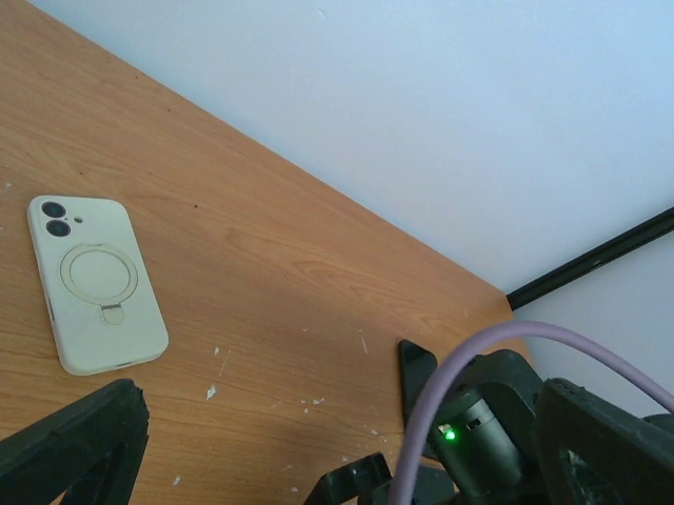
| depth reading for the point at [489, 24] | 50 centimetres |
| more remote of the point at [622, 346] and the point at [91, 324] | the point at [622, 346] |
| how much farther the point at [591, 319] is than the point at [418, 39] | 32 centimetres |
